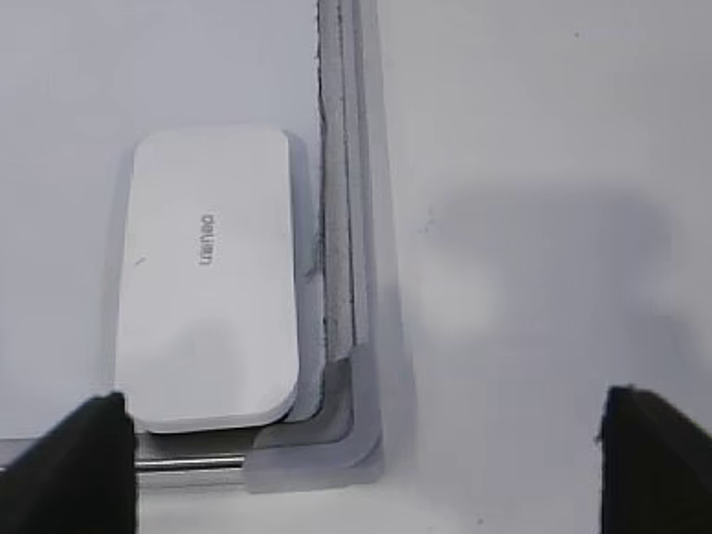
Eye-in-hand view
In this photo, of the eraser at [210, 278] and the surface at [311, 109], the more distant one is the surface at [311, 109].
